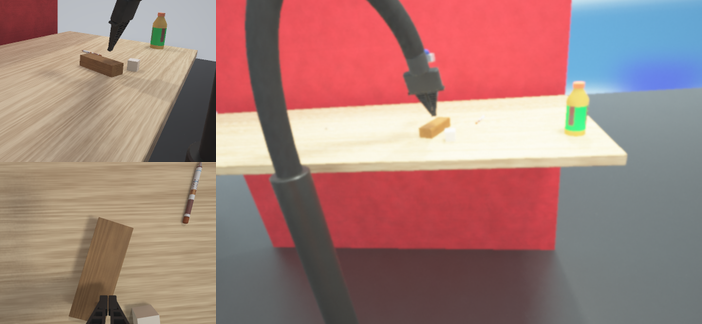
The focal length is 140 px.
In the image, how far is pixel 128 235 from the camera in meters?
0.183

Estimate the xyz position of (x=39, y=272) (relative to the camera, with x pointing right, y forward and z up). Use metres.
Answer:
(-0.098, 0.209, -0.043)

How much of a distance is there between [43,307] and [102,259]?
117mm

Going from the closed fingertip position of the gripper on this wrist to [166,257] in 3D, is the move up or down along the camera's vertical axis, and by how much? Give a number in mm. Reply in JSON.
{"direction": "up", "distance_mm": 38}

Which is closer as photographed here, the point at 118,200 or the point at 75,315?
the point at 75,315

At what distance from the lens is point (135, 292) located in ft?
0.724

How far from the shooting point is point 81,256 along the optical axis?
21.3 cm

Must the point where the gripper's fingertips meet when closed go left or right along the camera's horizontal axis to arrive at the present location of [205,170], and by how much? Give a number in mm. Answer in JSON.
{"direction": "right", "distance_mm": 151}

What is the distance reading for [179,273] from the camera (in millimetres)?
225

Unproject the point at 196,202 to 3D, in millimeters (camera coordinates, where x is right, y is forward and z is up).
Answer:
(137, 223, 62)

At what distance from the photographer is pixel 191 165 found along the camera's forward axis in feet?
0.725

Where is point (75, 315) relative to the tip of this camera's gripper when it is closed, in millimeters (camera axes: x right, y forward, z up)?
(-41, 25, -30)

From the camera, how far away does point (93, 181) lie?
0.210 metres

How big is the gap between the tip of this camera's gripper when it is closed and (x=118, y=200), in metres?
0.137

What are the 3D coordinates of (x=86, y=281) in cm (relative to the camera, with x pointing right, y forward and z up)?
(-2.7, 18.1, -4.8)

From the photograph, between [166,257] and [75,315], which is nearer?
[75,315]

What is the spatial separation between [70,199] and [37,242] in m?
0.077

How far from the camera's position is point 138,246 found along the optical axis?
0.219m

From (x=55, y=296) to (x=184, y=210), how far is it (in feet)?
0.763

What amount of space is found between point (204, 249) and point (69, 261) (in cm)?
20.8

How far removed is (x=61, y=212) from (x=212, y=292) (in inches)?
10.37

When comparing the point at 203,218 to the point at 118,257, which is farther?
the point at 203,218

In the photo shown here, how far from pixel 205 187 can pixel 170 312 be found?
0.202 m

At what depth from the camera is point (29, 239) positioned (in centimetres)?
20.6

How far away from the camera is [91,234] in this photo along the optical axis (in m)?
0.213
